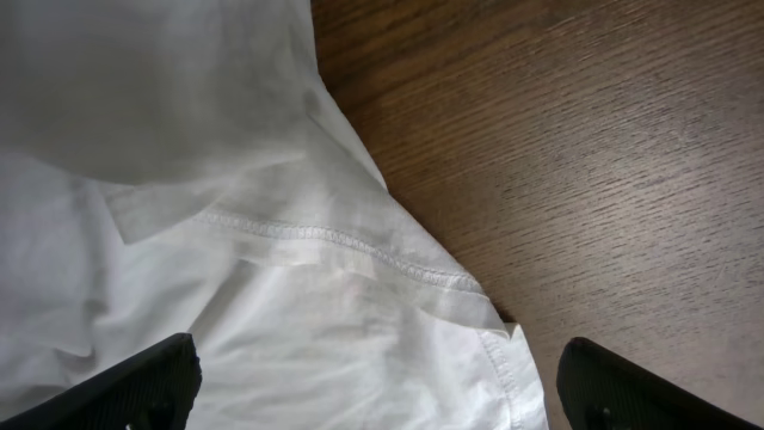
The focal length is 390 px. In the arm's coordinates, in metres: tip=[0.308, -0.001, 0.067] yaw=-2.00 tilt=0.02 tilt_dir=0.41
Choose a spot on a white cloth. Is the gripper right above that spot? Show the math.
White cloth: pixel (208, 222)
Spot straight below the gripper: (382, 224)
Error right in the picture ≈ -0.074 m
Error up in the picture ≈ -0.001 m
Picture right, in the arm's axes = (cos(yaw), sin(yaw)) = (cos(-2.00), sin(-2.00)) = (-0.416, -0.909)
Picture up, in the arm's axes = (-sin(yaw), cos(yaw)) = (0.909, -0.416)
Move = error right * picture right + error up * picture up = -0.074 * (-0.416, -0.909) + (-0.001) * (0.909, -0.416) = (0.030, 0.068) m
Goal = tip + move = (0.308, -0.001) + (0.030, 0.068) = (0.338, 0.067) m
Length of the move = sqrt(0.030^2 + 0.068^2) = 0.074 m
Lined up (within 0.02 m)? 0.074 >= 0.02, so no
